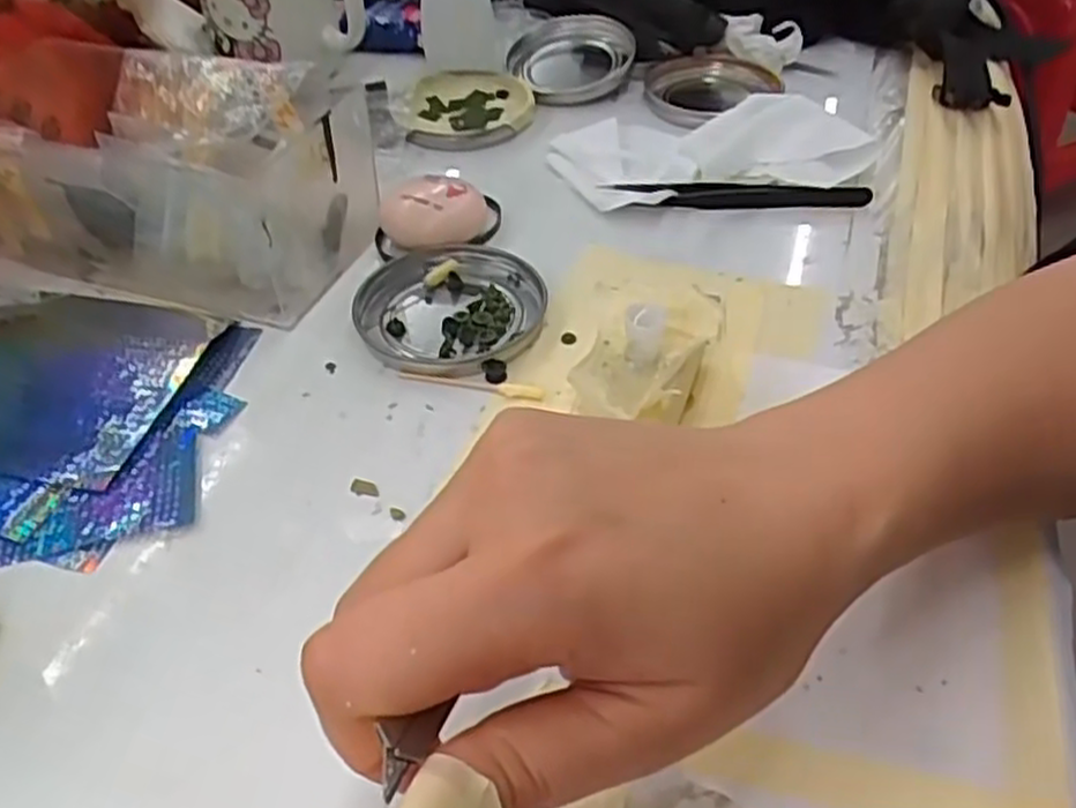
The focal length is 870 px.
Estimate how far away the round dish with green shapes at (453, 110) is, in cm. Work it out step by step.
Edges: (389, 108), (535, 108)
True span ≈ 8.3 cm
Apparent span = 535 - 389 = 146 px
Distance from the camera = focal length × true span / apparent span = 870 × 8.3 / 146 = 49.5 cm
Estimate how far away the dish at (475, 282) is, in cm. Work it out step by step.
Edges: (353, 323), (548, 295)
True span ≈ 8.3 cm
Apparent span = √((548 - 353)² + (323 - 295)²) = 197 px
Distance from the camera = focal length × true span / apparent span = 870 × 8.3 / 197 = 36.7 cm
